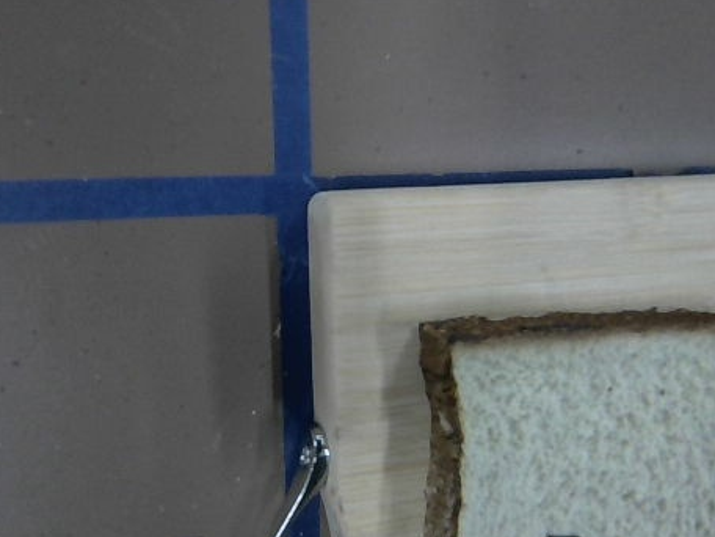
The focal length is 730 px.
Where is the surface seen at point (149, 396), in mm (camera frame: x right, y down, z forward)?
(-53, 33, 183)

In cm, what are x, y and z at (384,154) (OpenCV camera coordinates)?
(0.7, -3.0, 19.8)

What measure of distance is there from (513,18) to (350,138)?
0.057 m

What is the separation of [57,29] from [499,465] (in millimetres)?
151

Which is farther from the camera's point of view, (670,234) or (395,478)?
(670,234)

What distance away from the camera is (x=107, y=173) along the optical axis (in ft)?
0.573

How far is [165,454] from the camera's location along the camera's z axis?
0.611 ft

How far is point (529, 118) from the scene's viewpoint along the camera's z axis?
0.211 metres

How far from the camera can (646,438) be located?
0.663 feet

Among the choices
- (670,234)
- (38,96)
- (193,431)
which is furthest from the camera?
(670,234)

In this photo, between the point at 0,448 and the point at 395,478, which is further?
the point at 395,478

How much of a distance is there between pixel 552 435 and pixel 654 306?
53mm

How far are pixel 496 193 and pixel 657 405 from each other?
74 millimetres

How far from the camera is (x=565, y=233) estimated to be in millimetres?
202

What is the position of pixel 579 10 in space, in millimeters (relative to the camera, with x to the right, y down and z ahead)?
(62, -72, 212)

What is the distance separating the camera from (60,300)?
0.174 m

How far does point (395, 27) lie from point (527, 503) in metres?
0.129

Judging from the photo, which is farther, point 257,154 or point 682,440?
point 682,440

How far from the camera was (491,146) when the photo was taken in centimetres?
20.8

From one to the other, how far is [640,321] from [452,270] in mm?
55

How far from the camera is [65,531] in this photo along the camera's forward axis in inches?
7.07

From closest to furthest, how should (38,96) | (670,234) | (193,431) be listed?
(38,96) < (193,431) < (670,234)

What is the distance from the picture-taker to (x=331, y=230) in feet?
0.590
